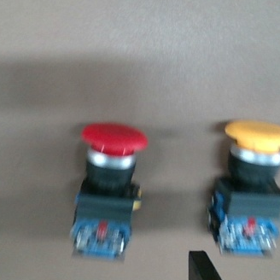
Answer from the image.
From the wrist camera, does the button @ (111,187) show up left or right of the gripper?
For the button @ (111,187), it's right.
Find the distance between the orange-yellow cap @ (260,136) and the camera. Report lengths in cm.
It's roughly 18.2 centimetres from the lens.
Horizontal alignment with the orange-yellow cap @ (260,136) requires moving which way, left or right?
Right, that's it.
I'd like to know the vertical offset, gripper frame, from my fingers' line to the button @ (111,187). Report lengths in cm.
Shift 2.7 centimetres up to line up.
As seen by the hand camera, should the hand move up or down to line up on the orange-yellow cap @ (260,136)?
It has to go up to point at the orange-yellow cap @ (260,136).
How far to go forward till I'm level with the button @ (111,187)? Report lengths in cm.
Looks like 3.1 centimetres.
